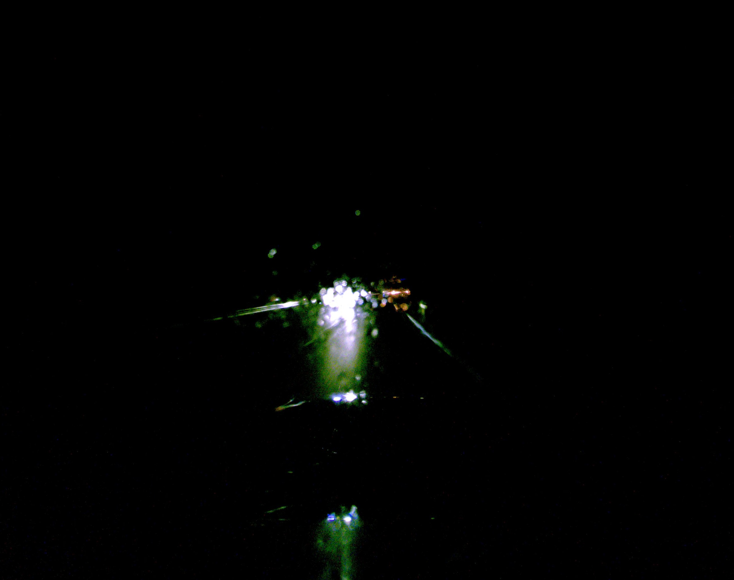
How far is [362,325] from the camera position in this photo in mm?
12057

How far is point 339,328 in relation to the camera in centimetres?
1085

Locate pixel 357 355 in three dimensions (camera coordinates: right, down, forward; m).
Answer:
(-0.36, 1.61, 6.69)

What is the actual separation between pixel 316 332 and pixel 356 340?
2135 millimetres

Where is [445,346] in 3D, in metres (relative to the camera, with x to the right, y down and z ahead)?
(1.94, 1.52, 7.27)

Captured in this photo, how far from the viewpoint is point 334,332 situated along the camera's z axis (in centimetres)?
997

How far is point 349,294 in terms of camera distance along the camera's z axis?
26333mm

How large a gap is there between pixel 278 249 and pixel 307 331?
27.6ft

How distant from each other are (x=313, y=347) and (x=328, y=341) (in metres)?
0.79

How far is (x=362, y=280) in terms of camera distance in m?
71.4

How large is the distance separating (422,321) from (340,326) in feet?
11.7

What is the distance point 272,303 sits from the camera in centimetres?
1700

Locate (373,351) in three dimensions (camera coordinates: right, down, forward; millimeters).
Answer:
(48, 1579, 6988)

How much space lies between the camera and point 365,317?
1602cm

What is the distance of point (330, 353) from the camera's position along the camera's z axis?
6.74m

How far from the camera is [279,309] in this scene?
17030mm
